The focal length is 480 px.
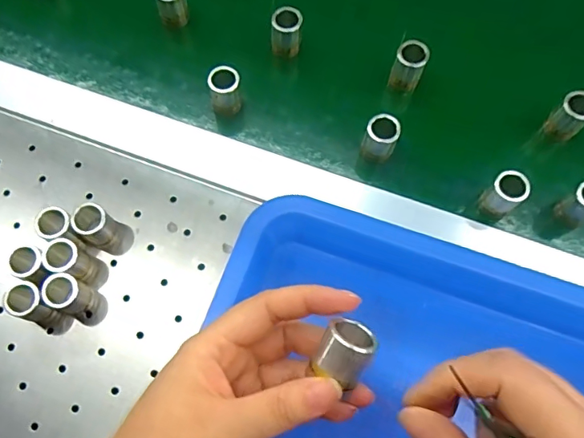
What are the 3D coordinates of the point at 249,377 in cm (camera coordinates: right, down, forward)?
(-2.1, 7.8, 22.6)

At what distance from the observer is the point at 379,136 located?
34.5cm

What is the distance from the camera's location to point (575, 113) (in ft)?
1.190

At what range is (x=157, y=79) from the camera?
0.390 m

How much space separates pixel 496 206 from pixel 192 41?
0.280 meters

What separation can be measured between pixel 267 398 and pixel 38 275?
0.618 ft

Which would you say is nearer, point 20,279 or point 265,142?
point 20,279

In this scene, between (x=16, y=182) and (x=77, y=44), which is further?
(x=77, y=44)

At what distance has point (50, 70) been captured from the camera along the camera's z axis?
0.388m

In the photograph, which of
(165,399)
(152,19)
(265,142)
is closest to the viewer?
(165,399)

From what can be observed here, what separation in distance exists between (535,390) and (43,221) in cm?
29.2

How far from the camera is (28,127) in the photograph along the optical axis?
0.361 meters

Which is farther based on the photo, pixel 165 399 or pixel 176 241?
pixel 176 241

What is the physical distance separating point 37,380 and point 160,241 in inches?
4.88

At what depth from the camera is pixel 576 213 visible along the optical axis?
1.129 feet

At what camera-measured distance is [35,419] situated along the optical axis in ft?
0.950

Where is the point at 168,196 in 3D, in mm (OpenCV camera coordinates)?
(-91, -15, 348)

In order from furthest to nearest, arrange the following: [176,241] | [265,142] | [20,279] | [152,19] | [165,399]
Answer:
[152,19] → [265,142] → [176,241] → [20,279] → [165,399]

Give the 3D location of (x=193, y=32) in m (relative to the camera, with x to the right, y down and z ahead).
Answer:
(-0.086, -0.158, 0.426)

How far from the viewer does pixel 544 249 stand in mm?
350

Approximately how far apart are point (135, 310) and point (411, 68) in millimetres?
267

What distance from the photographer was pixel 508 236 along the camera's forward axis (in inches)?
14.24

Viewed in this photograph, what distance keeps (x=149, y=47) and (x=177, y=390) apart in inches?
12.13
